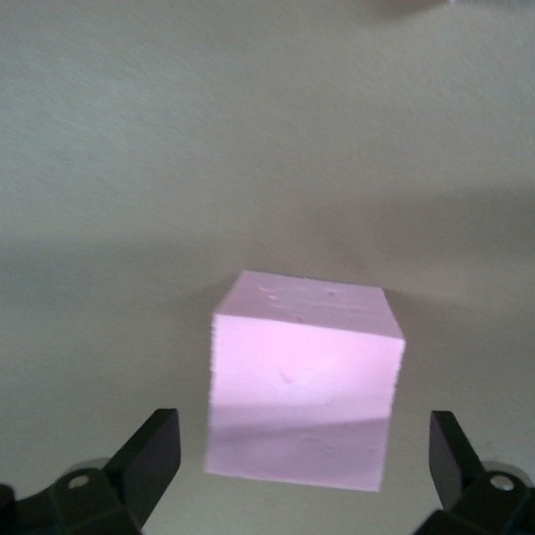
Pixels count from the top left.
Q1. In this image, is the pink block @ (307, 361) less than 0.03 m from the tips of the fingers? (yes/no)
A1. no

